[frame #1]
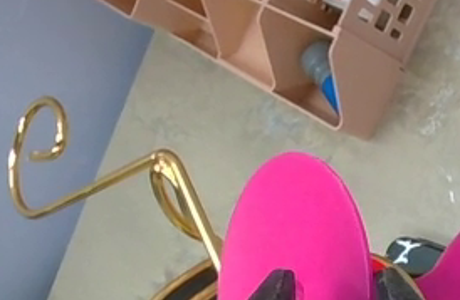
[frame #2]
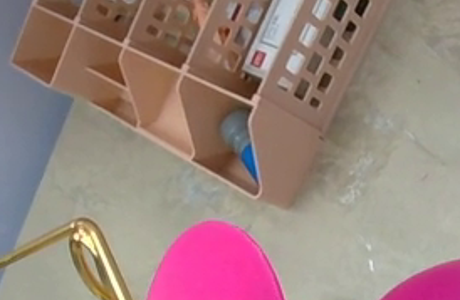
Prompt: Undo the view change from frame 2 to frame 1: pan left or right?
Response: Right

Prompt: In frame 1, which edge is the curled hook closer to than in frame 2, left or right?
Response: Right

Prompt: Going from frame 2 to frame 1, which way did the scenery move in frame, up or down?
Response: Up

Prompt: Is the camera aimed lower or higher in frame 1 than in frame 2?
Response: Lower

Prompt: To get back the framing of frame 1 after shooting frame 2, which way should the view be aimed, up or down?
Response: Down

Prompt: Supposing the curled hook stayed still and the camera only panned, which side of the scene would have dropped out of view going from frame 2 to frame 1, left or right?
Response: Right

